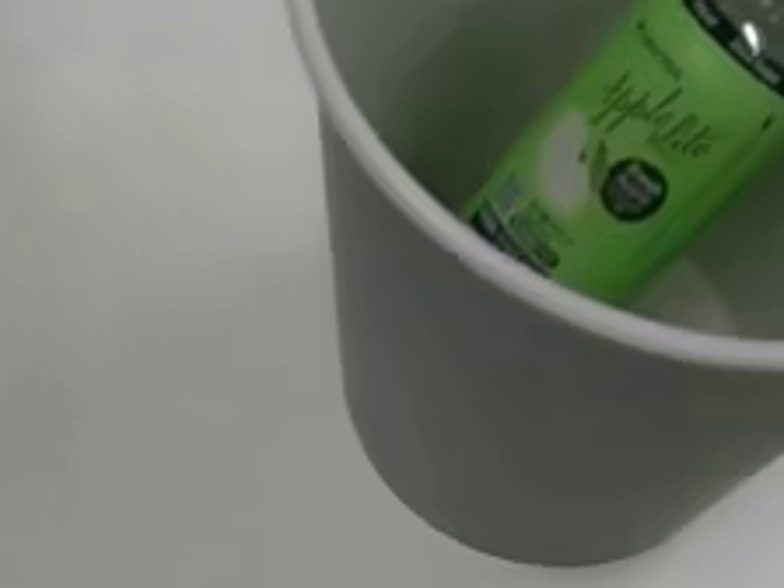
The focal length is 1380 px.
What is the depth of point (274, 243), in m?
0.546
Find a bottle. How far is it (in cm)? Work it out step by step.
Position in the image: (684, 99)
Opposite edges: (616, 32), (769, 164)
Apparent size = sqrt((769 - 616)^2 + (164 - 32)^2) = 202 px
Real size: about 5.9 cm
Depth = focal length * real size / apparent size = 1380 * 5.9 / 202 = 40.3 cm
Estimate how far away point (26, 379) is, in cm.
51.7
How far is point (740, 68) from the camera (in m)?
0.380
